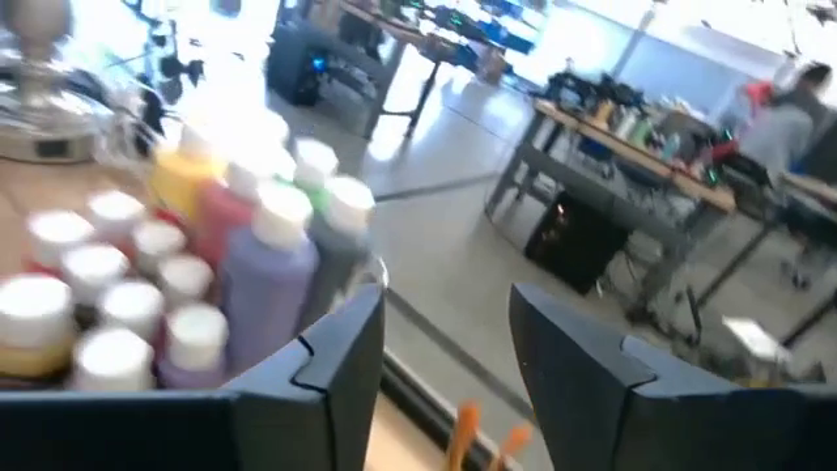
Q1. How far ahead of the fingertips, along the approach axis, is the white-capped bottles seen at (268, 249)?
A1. 4.4 in

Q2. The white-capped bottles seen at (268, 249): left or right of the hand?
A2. left

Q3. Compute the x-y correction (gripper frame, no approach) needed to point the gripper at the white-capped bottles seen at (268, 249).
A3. left 3.5 in, then down 1.3 in

